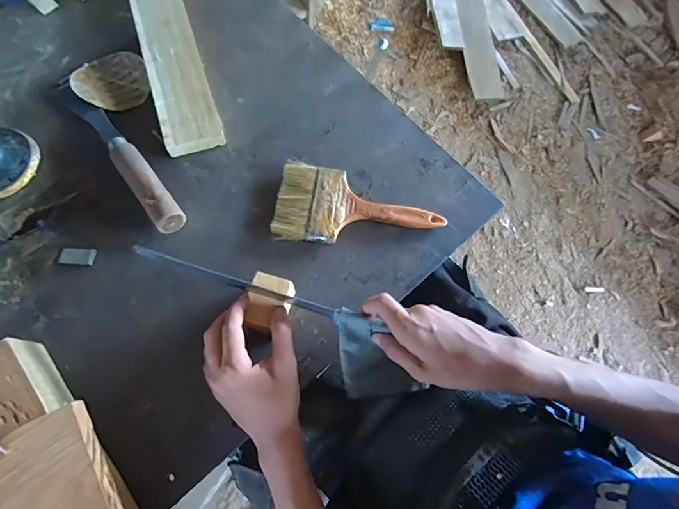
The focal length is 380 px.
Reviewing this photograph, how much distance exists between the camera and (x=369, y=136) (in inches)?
18.88

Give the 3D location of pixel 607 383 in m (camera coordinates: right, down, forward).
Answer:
(0.204, 0.098, 0.290)

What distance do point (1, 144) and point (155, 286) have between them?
0.243 m

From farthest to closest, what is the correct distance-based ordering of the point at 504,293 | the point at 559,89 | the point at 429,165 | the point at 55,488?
the point at 559,89 → the point at 504,293 → the point at 429,165 → the point at 55,488

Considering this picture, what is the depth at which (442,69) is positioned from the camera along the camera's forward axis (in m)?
1.561

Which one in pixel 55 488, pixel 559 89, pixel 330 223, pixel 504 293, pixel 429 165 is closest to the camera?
pixel 55 488

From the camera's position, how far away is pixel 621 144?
1.451 metres

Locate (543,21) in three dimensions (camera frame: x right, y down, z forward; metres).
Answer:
(0.871, -0.999, 1.634)

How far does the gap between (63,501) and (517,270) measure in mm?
1245

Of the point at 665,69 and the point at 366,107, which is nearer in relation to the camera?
the point at 366,107

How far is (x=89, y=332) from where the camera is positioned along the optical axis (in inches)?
14.73

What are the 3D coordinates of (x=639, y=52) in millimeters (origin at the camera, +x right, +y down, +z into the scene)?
(1267, -857, 1613)

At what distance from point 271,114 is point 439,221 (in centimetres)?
25.0

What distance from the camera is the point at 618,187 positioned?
138.9cm

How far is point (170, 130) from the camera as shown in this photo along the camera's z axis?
440 millimetres

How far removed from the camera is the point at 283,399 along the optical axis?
0.324 m

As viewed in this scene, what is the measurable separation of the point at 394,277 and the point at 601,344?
1.108m

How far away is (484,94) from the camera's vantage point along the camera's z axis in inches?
59.37

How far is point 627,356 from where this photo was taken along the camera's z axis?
117.3 centimetres

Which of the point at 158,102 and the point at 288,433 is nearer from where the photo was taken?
the point at 288,433

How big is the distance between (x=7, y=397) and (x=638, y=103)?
6.570ft

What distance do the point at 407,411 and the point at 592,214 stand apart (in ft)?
4.352

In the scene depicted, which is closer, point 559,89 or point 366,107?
point 366,107
